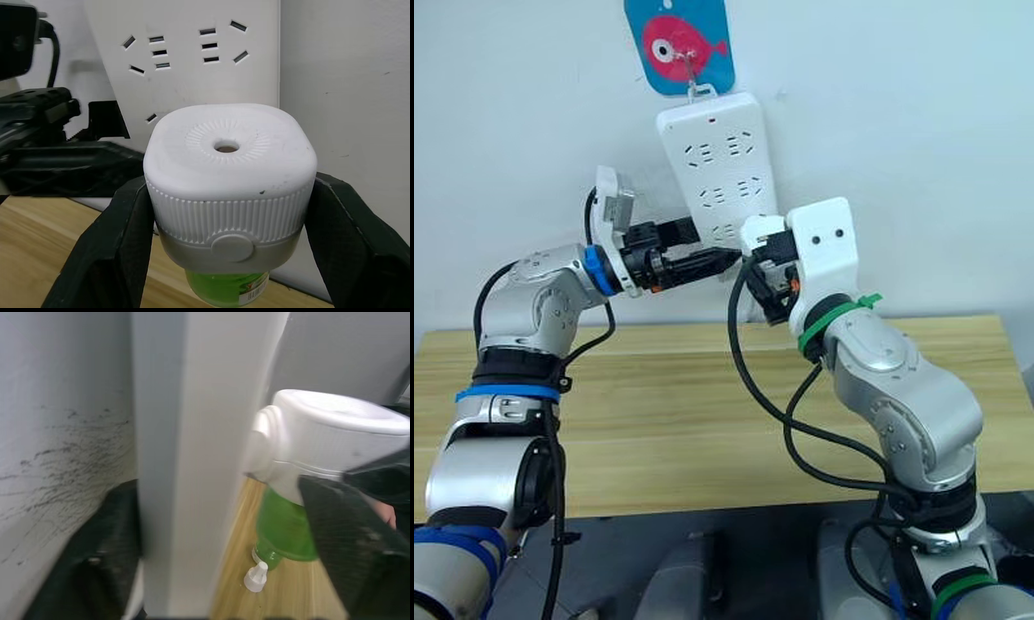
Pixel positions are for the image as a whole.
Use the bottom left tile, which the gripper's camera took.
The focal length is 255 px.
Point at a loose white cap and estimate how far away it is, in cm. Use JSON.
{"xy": [256, 576], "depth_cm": 34.8}
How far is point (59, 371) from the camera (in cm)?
7.0
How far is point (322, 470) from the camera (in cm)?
10.3
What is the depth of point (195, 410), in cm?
5.5
